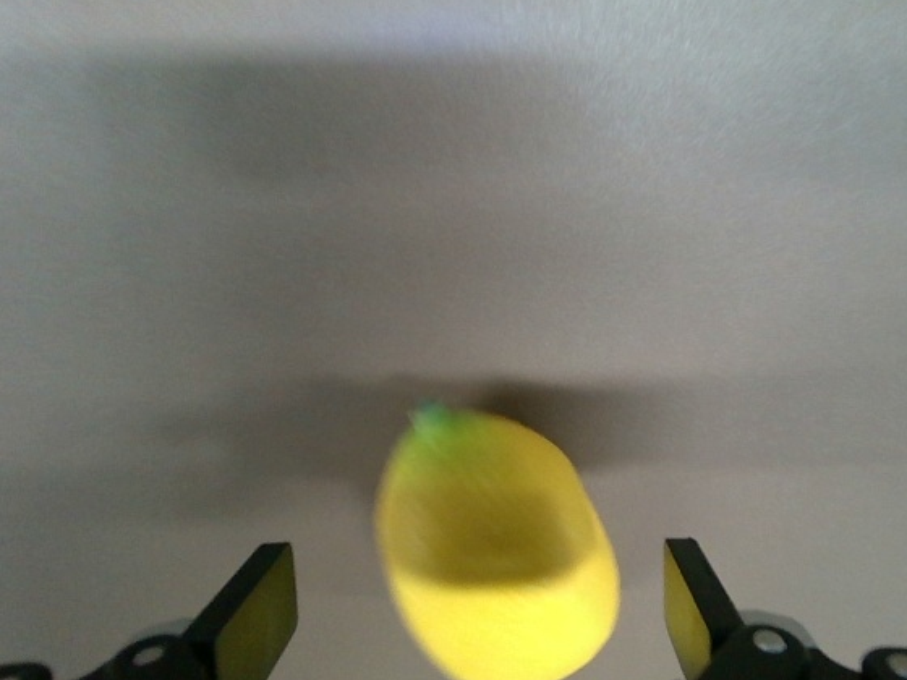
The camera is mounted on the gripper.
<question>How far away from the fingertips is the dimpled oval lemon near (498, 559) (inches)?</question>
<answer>That's about 0.5 inches.</answer>
